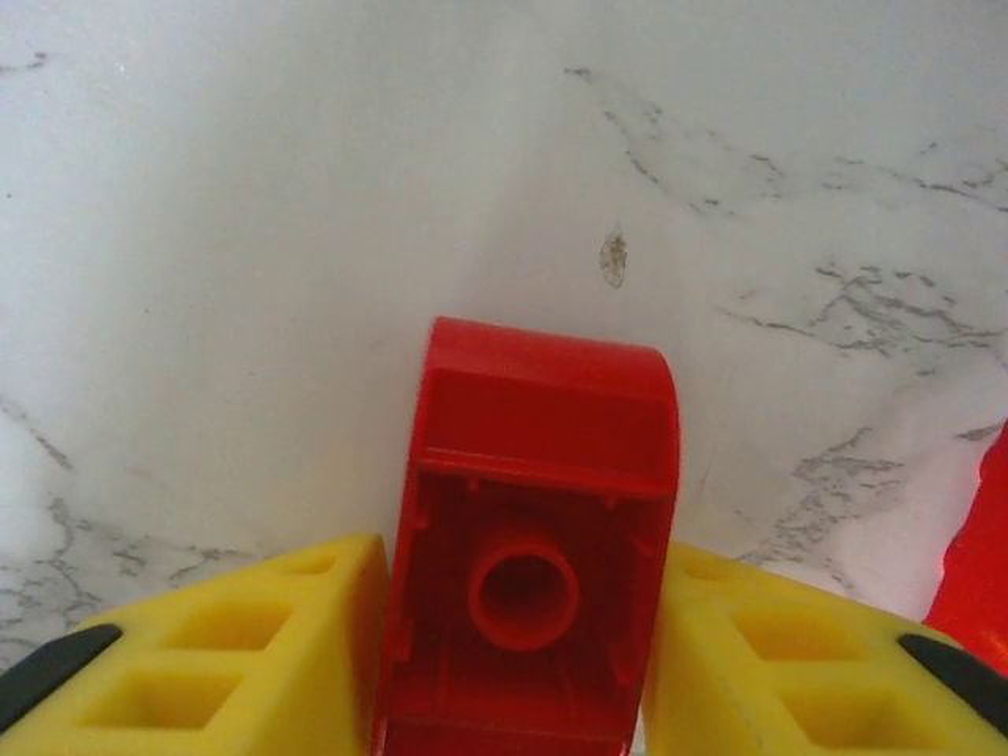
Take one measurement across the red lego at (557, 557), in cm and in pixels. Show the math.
Physical size ≈ 3.1 cm
Opposite edges: (399, 535), (662, 573)
Apparent size = √((662 − 399)² + (573 − 535)²) = 266 px
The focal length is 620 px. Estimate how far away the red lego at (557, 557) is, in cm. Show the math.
Depth = focal length × physical size / apparent size = 620 × 3.1 / 266 = 7.2 cm
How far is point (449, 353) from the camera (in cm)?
7.6
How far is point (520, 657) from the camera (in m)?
0.080
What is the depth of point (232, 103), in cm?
8.7
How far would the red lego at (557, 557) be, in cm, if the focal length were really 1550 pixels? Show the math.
Depth = focal length × physical size / apparent size = 1550 × 3.1 / 266 = 18.1 cm
